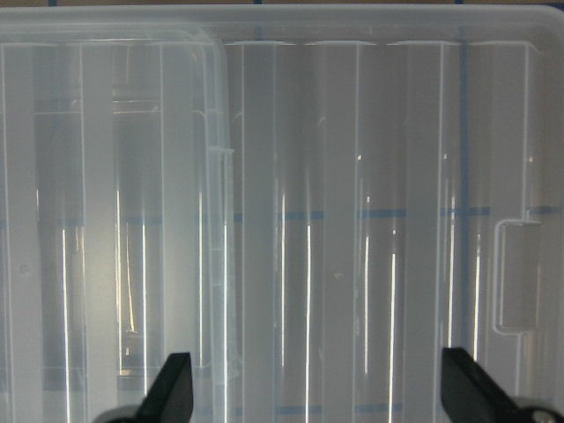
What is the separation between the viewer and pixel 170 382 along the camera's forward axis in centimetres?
12.4

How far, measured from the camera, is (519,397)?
0.994 feet

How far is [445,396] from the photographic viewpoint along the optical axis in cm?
14.2

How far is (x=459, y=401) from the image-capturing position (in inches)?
5.12

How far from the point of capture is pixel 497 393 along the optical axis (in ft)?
0.374
